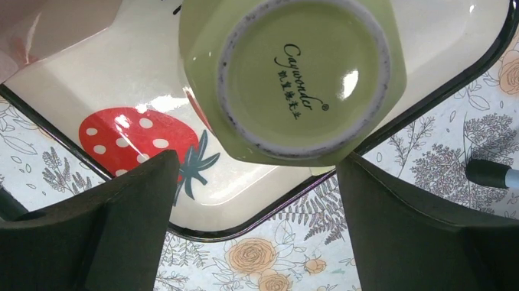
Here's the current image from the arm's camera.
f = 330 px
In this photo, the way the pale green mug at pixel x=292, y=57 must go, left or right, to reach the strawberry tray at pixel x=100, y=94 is left.
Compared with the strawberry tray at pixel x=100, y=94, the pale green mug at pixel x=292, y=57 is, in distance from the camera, closer.
